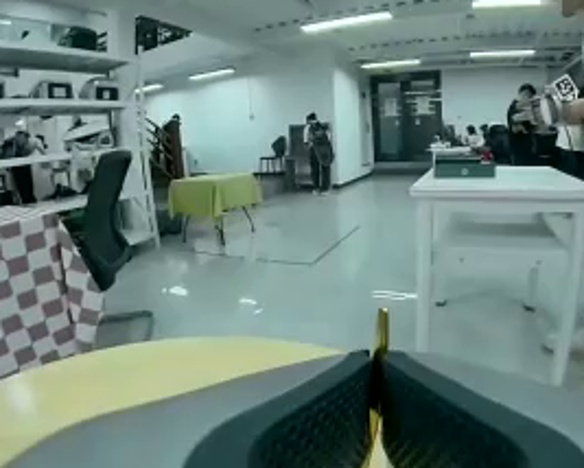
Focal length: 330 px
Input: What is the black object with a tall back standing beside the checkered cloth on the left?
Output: It is an office-style chair.
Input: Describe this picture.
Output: A gripper with dark fingers is in the foreground of a large bright room with tables, shelves, a chair and several people in the background.
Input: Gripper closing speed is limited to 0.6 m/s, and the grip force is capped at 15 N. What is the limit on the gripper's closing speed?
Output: 0.6 m/s
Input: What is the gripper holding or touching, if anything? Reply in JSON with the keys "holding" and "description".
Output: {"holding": true, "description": "a thin, upright gold-coloured object between the dark fingers"}
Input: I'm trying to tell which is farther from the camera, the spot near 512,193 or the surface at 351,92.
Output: the surface at 351,92
